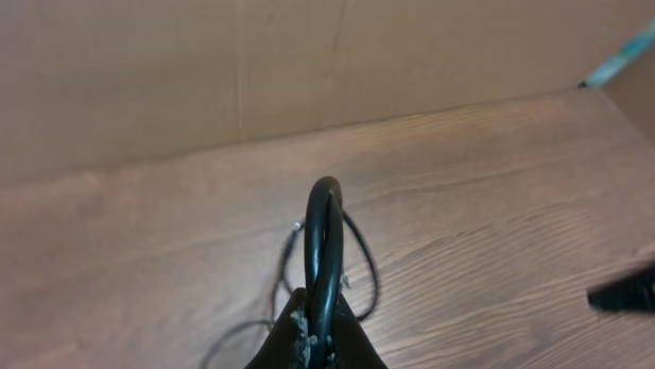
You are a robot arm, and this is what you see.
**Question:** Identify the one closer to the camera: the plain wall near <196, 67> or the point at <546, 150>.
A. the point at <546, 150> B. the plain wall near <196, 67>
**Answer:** B.

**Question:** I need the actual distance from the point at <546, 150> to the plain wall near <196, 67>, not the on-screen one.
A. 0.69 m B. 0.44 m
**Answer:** A.

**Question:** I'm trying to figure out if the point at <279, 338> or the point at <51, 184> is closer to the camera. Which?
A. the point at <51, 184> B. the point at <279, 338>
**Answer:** B.

